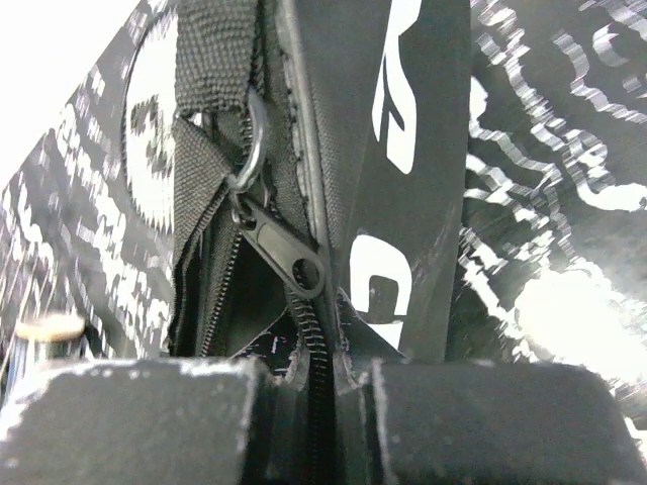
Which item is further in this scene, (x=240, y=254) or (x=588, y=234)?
(x=588, y=234)

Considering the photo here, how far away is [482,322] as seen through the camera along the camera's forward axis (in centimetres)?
27.8

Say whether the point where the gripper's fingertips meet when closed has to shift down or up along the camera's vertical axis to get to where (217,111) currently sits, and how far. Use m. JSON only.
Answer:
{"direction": "up", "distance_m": 0.053}

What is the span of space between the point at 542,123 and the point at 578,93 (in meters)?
0.027

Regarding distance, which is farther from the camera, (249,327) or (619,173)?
(619,173)

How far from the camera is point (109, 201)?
464 millimetres

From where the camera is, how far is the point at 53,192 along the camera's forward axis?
1.694 feet

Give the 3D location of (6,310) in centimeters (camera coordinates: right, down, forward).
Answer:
(-45.6, 9.1, 55.6)

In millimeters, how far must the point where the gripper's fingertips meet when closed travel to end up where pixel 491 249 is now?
174

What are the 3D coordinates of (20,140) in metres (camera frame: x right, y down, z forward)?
(-0.421, -0.146, 0.537)

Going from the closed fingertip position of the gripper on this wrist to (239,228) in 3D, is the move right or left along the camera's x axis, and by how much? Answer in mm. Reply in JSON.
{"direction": "left", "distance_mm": 22}

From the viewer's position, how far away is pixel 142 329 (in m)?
0.431

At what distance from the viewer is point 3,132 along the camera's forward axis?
1.685 ft

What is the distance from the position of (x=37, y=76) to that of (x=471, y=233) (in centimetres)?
53.2

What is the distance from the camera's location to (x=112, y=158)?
465 millimetres

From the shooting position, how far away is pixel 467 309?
283 mm

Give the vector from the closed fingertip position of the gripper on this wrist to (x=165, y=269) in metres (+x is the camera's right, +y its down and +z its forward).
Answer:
(-0.170, 0.004, 0.269)

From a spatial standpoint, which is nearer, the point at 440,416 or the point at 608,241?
the point at 440,416

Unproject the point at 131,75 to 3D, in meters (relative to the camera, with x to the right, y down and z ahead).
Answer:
(-0.227, -0.199, 0.455)

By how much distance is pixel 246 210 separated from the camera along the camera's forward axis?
104 millimetres

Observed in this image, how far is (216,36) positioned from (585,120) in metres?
0.254

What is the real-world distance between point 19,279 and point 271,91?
615mm

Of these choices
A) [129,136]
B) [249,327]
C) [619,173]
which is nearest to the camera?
[249,327]

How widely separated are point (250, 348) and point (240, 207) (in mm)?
36

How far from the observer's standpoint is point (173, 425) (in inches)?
1.23

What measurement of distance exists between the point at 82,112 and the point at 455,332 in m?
0.509

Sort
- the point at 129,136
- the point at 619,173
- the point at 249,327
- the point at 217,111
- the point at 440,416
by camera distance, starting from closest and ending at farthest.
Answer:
the point at 440,416
the point at 217,111
the point at 249,327
the point at 619,173
the point at 129,136
